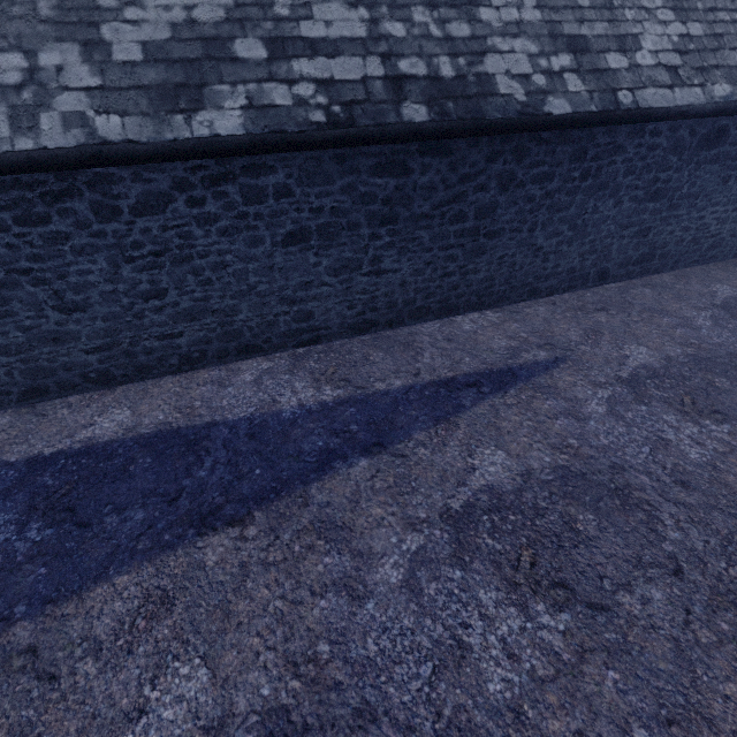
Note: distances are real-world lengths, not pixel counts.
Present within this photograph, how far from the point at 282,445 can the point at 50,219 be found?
136 inches

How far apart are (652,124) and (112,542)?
28.9 feet

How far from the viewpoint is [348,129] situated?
413 centimetres

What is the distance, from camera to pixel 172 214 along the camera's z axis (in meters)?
4.23

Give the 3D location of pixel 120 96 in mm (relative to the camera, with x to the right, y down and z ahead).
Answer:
(-2491, -2734, 3699)

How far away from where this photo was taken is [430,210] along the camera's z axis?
520 cm

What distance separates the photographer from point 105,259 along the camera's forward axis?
429 centimetres

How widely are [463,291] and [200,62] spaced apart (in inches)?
180

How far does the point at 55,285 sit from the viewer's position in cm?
427

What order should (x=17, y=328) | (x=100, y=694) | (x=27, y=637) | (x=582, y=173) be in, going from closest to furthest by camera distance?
(x=100, y=694) → (x=27, y=637) → (x=17, y=328) → (x=582, y=173)

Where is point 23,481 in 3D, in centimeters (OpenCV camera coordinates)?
(-377, 124, 403)

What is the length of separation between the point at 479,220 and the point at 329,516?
4640mm

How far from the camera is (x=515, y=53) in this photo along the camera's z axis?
4863 mm

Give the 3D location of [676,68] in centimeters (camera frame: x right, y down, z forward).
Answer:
(457, -445, 546)

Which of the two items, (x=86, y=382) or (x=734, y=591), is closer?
(x=734, y=591)

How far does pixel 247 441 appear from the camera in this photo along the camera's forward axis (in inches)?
173

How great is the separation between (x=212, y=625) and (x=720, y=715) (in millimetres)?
3616

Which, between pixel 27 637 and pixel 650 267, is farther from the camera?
pixel 650 267

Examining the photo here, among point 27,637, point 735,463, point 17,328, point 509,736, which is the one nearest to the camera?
point 509,736

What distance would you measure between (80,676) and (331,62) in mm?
6233

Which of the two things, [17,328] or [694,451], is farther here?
[17,328]

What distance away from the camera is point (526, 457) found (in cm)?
411

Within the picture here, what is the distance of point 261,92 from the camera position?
4.02 metres
